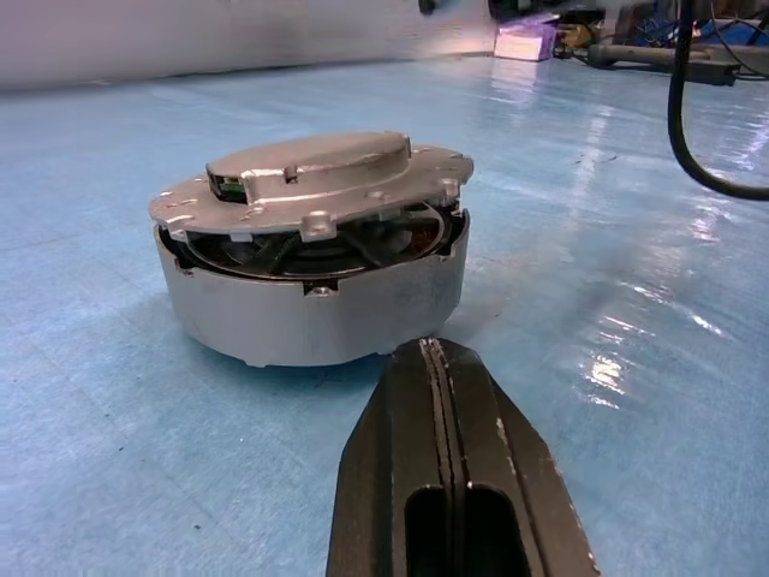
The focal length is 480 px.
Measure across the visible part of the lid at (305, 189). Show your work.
Real size ~ 8.0 cm
Edges: (152, 215), (471, 162)
Size in pixels = sqrt((471 - 152)**2 + (215 - 162)**2) = 323 px
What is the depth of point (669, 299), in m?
0.17
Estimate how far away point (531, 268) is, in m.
0.18
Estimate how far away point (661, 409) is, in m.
0.12
